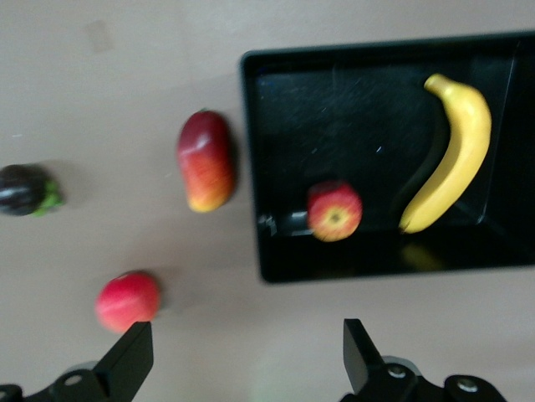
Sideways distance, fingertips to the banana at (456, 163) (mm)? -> 228mm to the right.
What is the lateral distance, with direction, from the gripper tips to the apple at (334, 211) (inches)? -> 3.3in to the right.
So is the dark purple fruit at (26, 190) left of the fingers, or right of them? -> Left.
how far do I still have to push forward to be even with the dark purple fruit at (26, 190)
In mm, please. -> 221mm.
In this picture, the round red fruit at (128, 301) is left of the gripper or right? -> Left.
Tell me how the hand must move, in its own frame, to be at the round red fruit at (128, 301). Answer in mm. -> 177mm to the left; 88mm down; 252mm forward.
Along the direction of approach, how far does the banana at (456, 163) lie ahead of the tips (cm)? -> 22.2cm.
